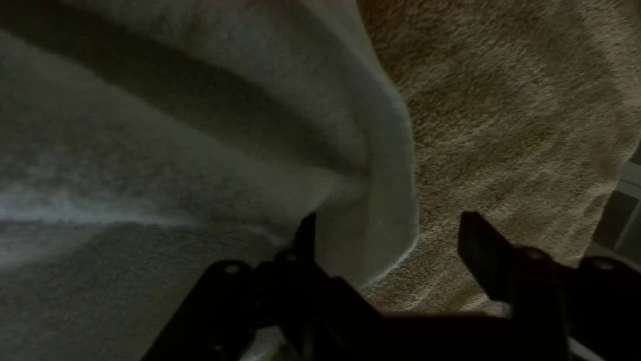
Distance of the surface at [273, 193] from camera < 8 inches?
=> yep
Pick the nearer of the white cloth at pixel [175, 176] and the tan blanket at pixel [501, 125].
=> the white cloth
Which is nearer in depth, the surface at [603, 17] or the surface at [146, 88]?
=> the surface at [146, 88]
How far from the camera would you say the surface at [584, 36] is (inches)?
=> 9.4 inches
